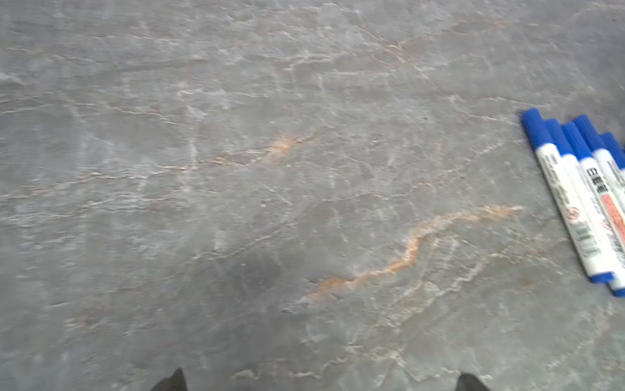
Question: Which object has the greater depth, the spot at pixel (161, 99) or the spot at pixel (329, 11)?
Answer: The spot at pixel (329, 11)

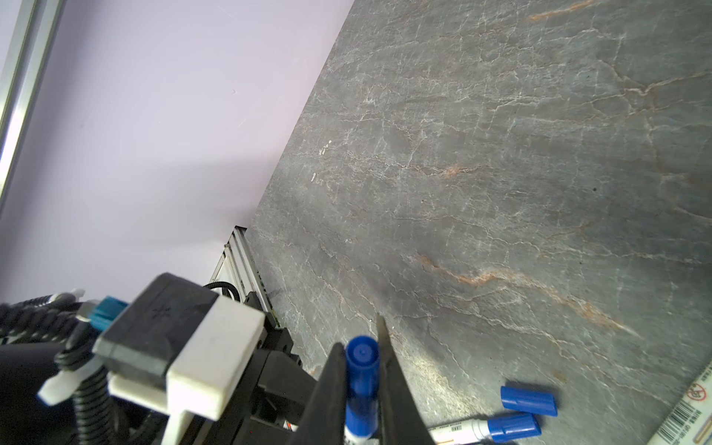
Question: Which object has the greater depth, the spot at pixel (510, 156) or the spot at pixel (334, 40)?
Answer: The spot at pixel (334, 40)

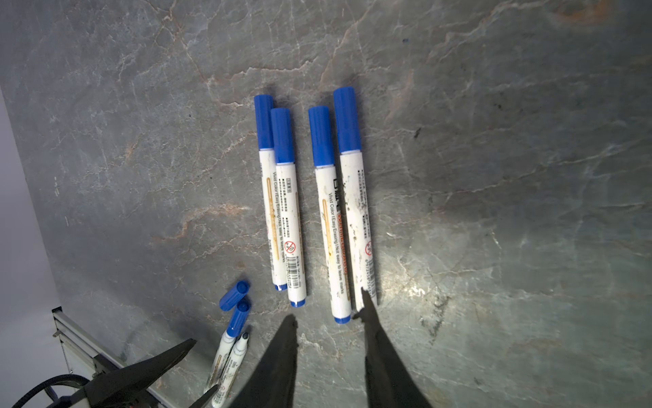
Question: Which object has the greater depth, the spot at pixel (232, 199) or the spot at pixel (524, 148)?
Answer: The spot at pixel (232, 199)

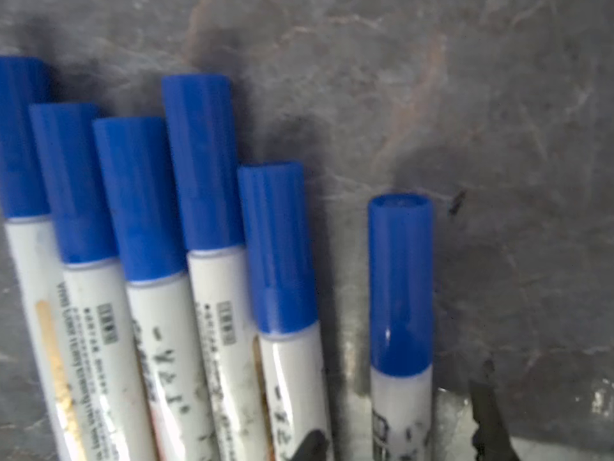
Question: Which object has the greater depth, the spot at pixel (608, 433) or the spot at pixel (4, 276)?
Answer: The spot at pixel (4, 276)

